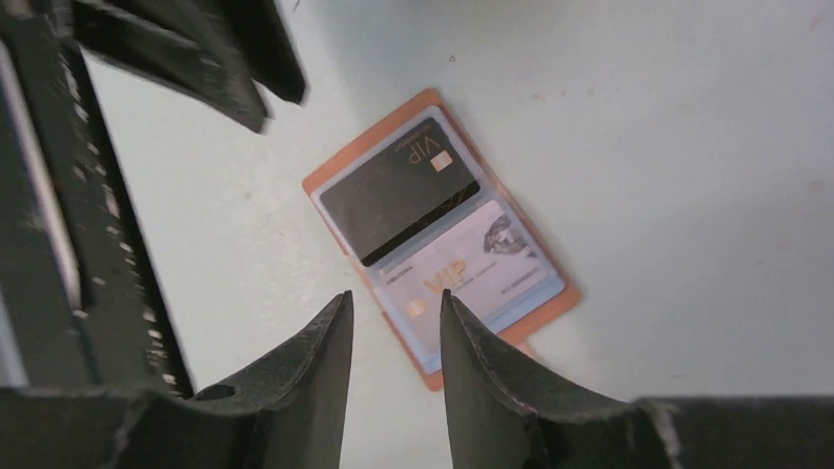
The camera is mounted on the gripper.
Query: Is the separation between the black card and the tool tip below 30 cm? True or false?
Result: True
